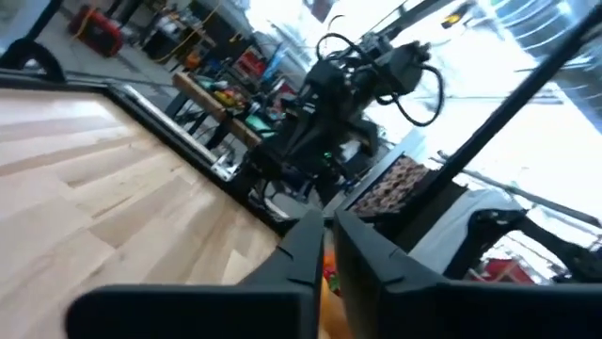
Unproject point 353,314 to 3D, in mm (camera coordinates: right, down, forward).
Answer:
(13, 37, 80)

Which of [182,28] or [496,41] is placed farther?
[182,28]

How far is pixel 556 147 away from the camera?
3320mm

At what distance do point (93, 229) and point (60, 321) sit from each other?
0.400ft

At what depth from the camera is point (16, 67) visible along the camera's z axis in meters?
0.508

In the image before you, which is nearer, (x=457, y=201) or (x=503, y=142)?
(x=457, y=201)

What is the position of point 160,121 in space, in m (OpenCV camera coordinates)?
(-0.351, -0.126, 0.748)

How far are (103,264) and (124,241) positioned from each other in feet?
0.160

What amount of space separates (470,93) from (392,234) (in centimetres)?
417.9

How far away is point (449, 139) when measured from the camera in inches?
173.06

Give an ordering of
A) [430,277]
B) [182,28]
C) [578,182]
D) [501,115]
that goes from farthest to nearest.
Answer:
[182,28]
[578,182]
[501,115]
[430,277]

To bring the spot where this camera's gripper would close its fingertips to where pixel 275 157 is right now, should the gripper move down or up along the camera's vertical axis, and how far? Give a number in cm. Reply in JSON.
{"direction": "up", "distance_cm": 5.2}

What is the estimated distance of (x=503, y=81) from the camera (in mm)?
3546

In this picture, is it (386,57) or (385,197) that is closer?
(386,57)

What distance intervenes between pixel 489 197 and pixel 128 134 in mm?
3277

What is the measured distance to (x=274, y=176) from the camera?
716 millimetres

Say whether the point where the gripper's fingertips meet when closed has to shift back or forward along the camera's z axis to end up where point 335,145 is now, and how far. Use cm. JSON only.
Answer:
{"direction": "forward", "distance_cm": 35.0}

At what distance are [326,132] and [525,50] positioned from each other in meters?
2.844

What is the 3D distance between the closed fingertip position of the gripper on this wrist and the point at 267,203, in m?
0.742

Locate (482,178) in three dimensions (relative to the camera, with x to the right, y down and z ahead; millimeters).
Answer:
(2545, 87, 4301)

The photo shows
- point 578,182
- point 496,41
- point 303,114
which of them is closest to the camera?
point 303,114

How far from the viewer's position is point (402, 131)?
4.523 meters

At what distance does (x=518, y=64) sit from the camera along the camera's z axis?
312.2 centimetres

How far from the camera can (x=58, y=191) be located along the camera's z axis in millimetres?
353

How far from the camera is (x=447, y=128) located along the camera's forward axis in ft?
14.552

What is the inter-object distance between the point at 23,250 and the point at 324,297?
408 mm

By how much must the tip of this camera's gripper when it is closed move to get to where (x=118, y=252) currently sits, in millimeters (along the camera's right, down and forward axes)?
(-220, 73, 235)
